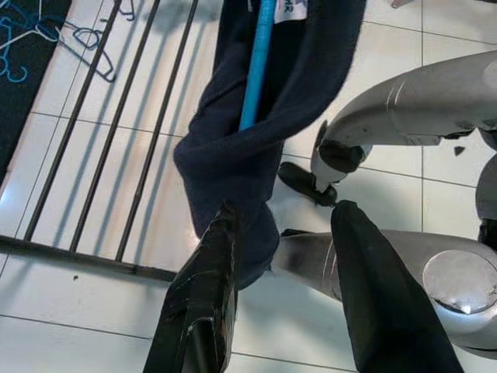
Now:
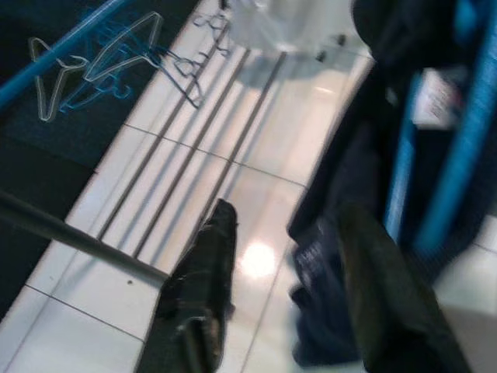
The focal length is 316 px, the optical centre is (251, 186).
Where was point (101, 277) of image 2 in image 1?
[41, 278]
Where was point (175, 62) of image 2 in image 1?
[75, 33]
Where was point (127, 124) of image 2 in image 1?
[34, 112]
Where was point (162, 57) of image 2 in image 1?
[59, 30]
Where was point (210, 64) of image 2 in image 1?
[116, 31]
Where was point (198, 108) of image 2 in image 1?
[112, 82]
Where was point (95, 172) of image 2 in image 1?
[9, 171]
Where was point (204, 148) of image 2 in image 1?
[126, 123]
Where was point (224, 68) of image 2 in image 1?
[131, 34]
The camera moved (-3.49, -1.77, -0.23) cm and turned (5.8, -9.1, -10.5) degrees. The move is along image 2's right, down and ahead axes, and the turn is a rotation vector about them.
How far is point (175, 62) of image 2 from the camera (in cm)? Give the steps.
In image 1: (75, 33)
Lens distortion: small
With the camera's turn undone = (75, 33) rotated by (-5.8, 9.1, 10.5) degrees = (166, 57)
Shift in x = 166 - 175 = -9 px, too small to triangulate
Depth by eye ≈ 104.7 cm
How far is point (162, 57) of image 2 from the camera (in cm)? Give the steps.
In image 1: (59, 30)
Lens distortion: small
With the camera's turn undone = (59, 30) rotated by (-5.8, 9.1, 10.5) degrees = (153, 53)
Shift in x = 153 - 162 = -9 px, too small to triangulate
Depth by eye ≈ 105.3 cm
